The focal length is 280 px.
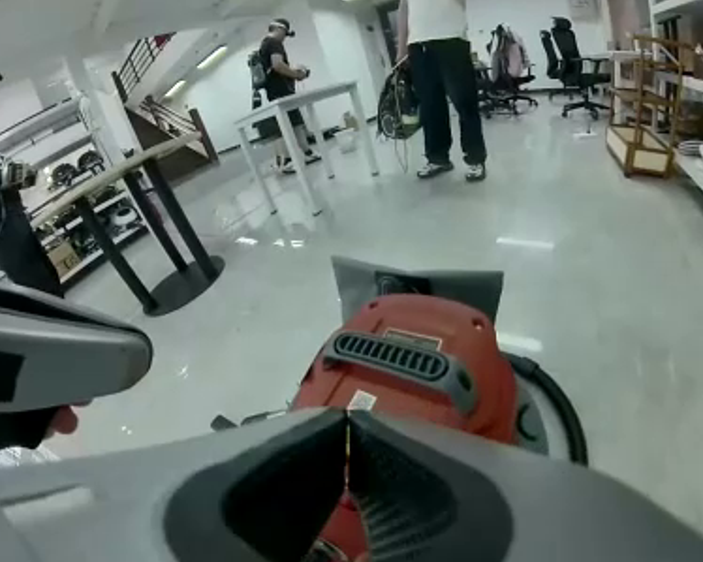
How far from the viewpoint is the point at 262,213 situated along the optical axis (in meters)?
2.244

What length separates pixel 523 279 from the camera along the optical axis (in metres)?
0.887

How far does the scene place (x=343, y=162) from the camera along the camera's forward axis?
2.940m

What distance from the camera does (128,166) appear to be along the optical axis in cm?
89.1

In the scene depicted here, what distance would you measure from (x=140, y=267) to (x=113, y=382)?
8.765 feet

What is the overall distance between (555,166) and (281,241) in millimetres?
1846

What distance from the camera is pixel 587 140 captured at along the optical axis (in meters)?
1.823

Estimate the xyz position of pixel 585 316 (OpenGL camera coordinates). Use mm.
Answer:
(685, -110, -691)

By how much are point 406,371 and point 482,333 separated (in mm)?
92

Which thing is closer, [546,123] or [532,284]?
[532,284]

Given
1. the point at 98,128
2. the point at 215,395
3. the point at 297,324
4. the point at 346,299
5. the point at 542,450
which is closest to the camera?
the point at 542,450

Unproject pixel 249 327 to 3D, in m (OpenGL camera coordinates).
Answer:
(-0.408, -0.190, -1.086)

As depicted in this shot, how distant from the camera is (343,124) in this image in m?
4.948

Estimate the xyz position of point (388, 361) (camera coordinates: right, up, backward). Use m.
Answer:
(0.030, -0.067, -0.228)

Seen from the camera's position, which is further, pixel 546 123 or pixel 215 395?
pixel 546 123

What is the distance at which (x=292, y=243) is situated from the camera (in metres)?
1.607

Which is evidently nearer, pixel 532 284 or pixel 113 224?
pixel 532 284

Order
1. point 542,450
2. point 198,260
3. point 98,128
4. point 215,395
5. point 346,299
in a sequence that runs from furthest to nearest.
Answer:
point 98,128 > point 198,260 > point 215,395 > point 346,299 > point 542,450

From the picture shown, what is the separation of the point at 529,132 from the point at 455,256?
7.430ft

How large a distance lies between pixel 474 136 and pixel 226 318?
1712 millimetres

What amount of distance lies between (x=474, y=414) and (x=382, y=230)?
1288 mm

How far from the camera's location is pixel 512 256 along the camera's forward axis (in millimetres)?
994

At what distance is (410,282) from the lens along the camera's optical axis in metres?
0.385
